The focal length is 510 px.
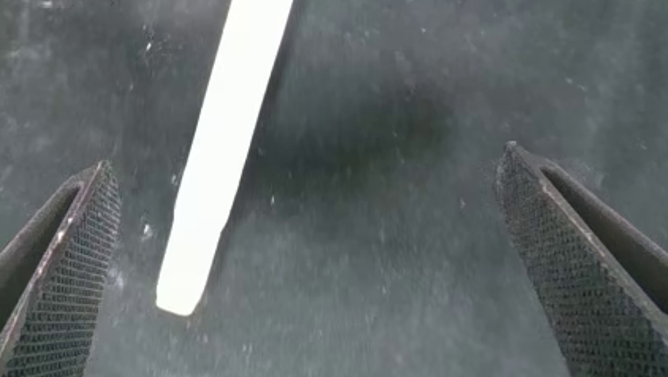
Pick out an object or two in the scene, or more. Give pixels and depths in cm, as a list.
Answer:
- stick (236, 94): 14.5 cm

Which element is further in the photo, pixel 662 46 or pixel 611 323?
pixel 662 46

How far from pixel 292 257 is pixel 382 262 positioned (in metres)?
0.029

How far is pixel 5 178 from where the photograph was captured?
15.1 cm

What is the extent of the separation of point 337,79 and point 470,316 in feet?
0.286

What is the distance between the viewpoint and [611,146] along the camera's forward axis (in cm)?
16.7

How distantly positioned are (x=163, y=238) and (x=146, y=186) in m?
0.018

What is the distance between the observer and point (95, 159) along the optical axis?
0.502 feet

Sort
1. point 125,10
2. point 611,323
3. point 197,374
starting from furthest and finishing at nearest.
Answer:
point 197,374 > point 125,10 > point 611,323

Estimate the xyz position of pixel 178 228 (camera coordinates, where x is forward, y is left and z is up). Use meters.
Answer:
(0.152, 0.048, -0.012)

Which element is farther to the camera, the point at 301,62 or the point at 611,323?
the point at 301,62

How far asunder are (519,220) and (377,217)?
0.055 metres

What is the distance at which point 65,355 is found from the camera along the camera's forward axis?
0.084m

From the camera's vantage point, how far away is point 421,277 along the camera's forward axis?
169mm

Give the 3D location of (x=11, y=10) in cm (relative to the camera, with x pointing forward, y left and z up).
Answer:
(14.3, 9.8, 5.4)

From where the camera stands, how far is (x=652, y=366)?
7.8 centimetres

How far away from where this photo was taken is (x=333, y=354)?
0.171 metres

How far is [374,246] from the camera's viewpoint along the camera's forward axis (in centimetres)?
16.6
